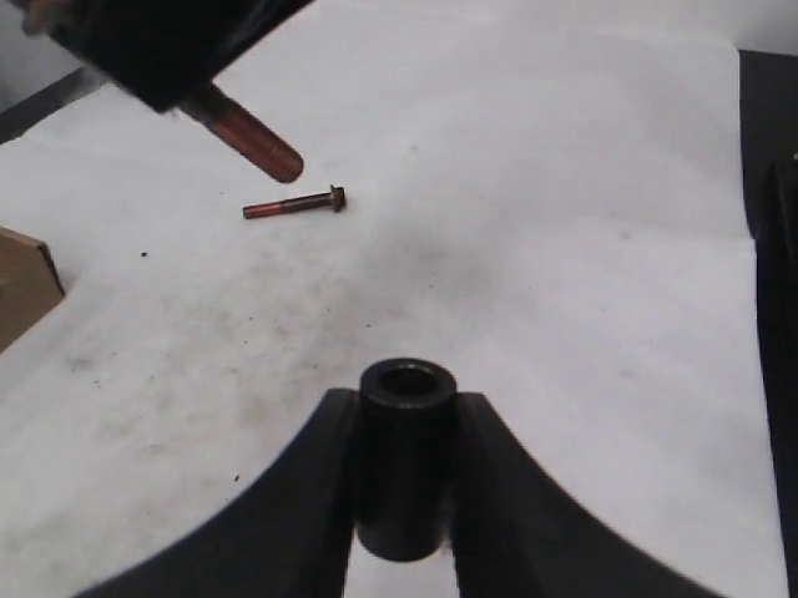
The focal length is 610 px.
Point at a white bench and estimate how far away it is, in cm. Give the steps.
Position in the image: (561, 249)
Edge pixels: (66, 299), (754, 299)
Size in the image = 754 - 66 = 688 px
Physical size ≈ 41.6 cm
Depth = focal length · physical size / size in the image = 610 · 41.6 / 688 = 36.9 cm
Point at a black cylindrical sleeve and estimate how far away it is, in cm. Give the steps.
Position in the image: (405, 460)
Edge pixels: (395, 561), (412, 359)
Size in the image = √((412 - 395)² + (561 - 359)²) = 203 px
Physical size ≈ 3.7 cm
Depth = focal length · physical size / size in the image = 610 · 3.7 / 203 = 11.1 cm
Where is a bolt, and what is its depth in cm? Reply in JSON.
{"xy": [249, 128], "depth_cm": 14.8}
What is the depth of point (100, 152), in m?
0.521
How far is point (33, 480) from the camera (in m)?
0.291
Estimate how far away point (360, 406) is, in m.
0.108
